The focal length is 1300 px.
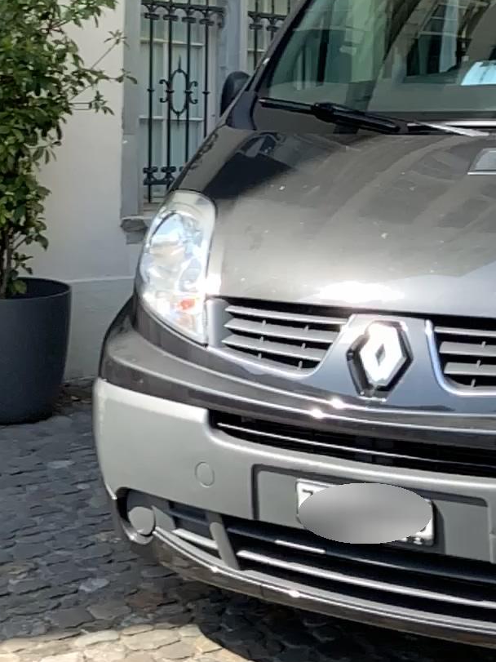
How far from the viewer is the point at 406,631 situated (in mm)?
3295

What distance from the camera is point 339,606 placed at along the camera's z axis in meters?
3.29

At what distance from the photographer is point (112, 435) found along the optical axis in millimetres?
3342

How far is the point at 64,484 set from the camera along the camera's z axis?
454 cm

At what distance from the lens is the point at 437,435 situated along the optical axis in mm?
2655

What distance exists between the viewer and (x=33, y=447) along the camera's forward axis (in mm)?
4997

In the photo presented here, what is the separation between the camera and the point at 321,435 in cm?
277
